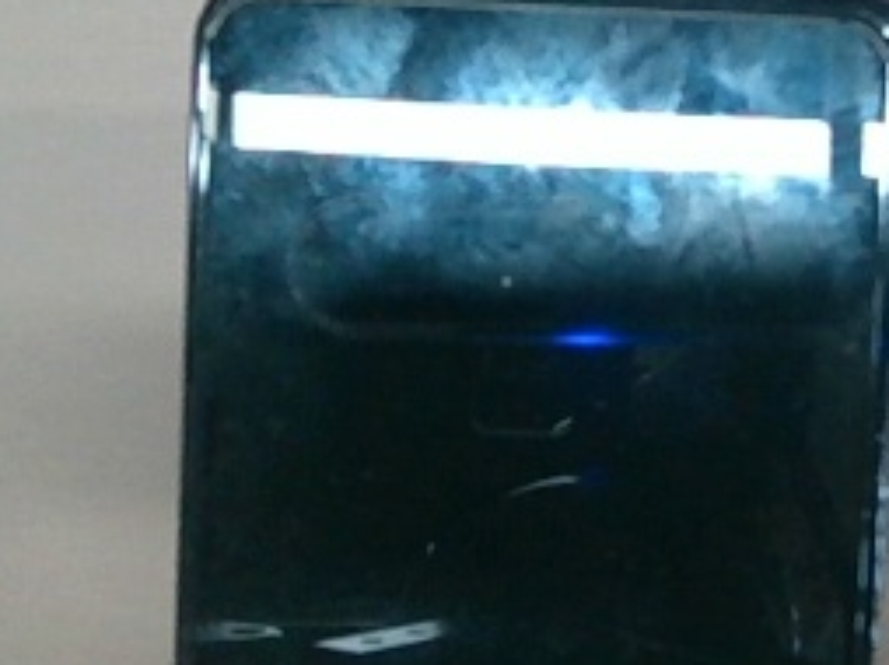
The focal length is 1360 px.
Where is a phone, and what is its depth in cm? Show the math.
Position in the image: (544, 250)
Edge pixels: (180, 563), (875, 591)
Span in the image = √((875 − 180)² + (591 − 563)²) = 696 px
Physical span ≈ 7.1 cm
Distance = focal length × physical span / span in the image = 1360 × 7.1 / 696 = 13.9 cm
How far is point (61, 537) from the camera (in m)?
0.21
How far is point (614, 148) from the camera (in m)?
0.13
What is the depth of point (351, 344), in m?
0.14
